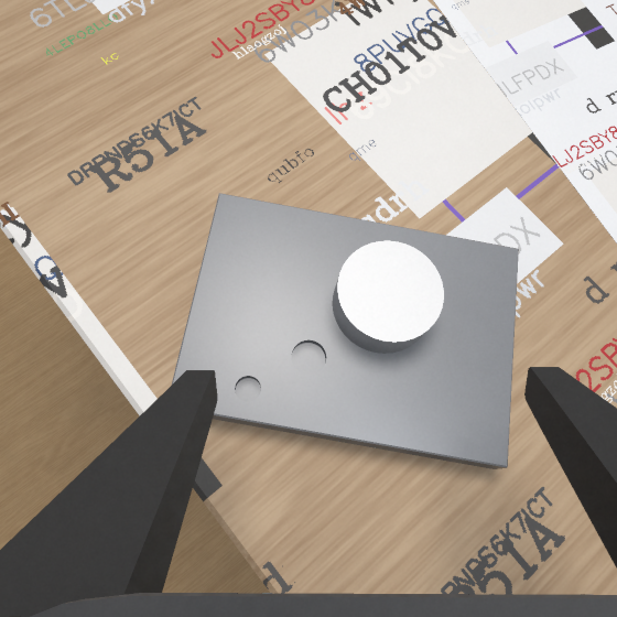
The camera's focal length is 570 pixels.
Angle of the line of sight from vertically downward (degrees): 19°
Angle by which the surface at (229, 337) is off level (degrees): 0°
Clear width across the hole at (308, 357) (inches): 0.5 inches
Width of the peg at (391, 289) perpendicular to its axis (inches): 1.3 inches
